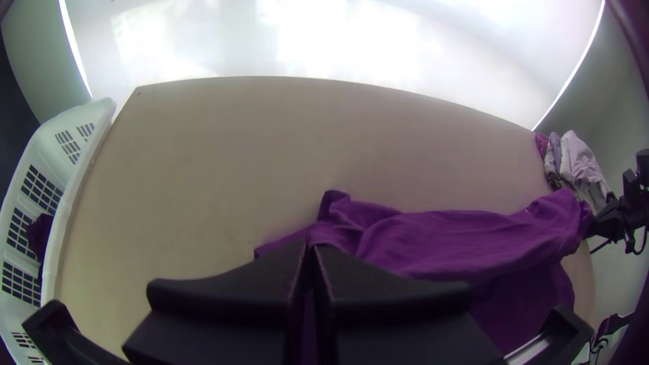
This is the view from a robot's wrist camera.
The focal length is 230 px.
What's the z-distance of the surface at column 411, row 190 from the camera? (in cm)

The depth is 28.6 cm.

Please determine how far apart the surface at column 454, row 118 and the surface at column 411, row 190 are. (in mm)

Roughly 247 mm in a straight line.

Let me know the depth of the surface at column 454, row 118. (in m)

It's 0.398 m away.

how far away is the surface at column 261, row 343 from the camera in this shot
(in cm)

3.5 cm from the camera.

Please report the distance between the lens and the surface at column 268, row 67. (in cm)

58.2 cm.

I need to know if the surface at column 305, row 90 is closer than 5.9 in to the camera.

no

